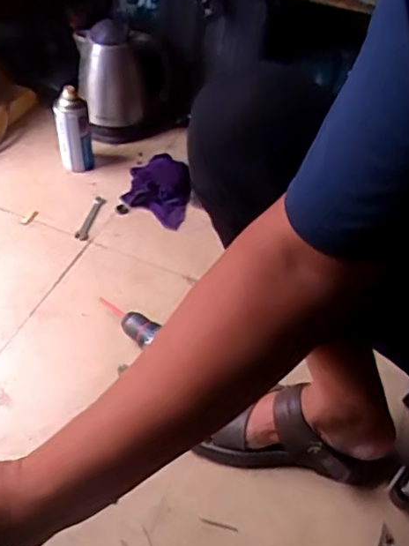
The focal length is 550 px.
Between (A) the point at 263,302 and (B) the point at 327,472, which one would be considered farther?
(B) the point at 327,472

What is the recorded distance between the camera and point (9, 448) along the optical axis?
0.76 m

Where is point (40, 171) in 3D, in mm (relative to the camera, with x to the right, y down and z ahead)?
(-346, -214, 1155)

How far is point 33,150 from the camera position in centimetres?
118.9

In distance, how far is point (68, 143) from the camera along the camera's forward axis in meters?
1.10

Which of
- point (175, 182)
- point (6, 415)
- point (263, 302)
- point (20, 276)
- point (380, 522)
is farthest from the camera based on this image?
point (175, 182)

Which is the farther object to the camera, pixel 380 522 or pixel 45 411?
pixel 45 411

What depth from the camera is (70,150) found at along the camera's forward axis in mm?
1115

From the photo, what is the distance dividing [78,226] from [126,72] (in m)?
0.37

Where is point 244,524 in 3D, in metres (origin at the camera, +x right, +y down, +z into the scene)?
(0.051, 0.320, 0.717)

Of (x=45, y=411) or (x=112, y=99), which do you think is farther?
(x=112, y=99)

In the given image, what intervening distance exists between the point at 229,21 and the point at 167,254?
1.754ft

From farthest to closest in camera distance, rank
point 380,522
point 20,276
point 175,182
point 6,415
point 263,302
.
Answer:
point 175,182, point 20,276, point 6,415, point 380,522, point 263,302

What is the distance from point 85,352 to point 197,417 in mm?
539

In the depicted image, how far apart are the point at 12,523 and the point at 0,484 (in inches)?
0.94

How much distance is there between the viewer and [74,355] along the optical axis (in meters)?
0.88

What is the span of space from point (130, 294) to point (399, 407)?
1.534 ft

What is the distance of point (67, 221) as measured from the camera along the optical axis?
3.471ft

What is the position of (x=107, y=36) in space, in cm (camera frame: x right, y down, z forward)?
(-19.9, -48.8, 111.9)

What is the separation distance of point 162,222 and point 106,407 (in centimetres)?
72.9

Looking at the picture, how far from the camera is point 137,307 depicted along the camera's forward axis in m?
0.95

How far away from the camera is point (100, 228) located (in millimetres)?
1060

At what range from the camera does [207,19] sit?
3.810 ft
